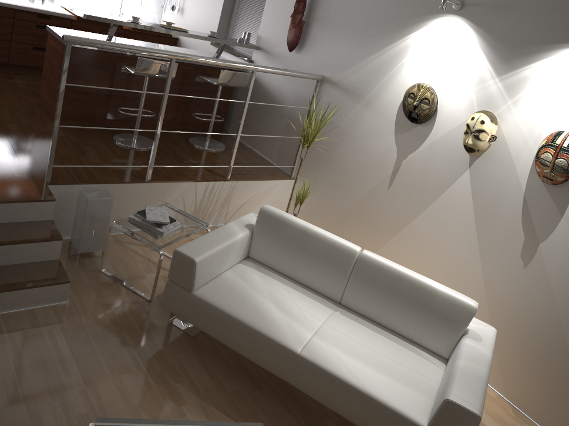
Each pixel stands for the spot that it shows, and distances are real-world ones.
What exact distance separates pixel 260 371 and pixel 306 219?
200 centimetres

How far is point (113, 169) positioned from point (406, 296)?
2.45 meters

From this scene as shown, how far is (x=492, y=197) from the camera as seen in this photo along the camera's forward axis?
11.5 ft

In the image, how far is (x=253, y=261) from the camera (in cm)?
352

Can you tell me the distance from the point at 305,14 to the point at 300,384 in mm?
3425

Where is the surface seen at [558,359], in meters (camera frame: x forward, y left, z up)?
(3.30, -1.66, -0.88)

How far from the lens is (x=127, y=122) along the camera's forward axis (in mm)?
5107

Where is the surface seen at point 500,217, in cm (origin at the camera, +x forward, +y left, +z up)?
(348, -144, -3)

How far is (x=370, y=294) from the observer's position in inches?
127

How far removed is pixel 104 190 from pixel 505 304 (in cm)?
285

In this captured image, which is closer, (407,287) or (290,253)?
(407,287)

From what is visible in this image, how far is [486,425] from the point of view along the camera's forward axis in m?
3.31

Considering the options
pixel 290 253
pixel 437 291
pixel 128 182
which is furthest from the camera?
pixel 128 182

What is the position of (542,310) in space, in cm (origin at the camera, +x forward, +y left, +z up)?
(334, -161, -60)

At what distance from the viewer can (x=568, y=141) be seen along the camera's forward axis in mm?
3061

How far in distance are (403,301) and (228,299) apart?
1.03 metres

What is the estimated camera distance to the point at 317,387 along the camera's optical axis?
2.79 metres

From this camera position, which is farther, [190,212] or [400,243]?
[190,212]

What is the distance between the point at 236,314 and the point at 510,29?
2524 mm

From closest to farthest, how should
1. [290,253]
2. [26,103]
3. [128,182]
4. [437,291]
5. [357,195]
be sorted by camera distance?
[437,291] < [290,253] < [128,182] < [357,195] < [26,103]

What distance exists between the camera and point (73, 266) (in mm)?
3616

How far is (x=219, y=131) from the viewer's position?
583cm

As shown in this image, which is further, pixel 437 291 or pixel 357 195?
pixel 357 195
